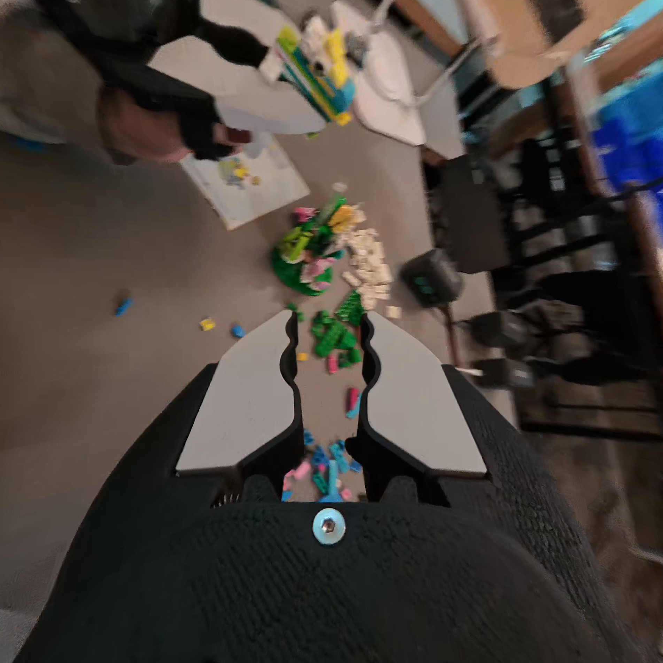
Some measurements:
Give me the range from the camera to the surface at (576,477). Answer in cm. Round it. About 232 cm.
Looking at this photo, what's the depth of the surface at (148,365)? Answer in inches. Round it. About 9 in.
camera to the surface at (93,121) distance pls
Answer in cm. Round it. About 19 cm.
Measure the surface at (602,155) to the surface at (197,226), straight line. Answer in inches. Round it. About 76 in.
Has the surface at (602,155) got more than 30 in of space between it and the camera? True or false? True.
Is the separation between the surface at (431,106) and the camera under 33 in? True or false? True.
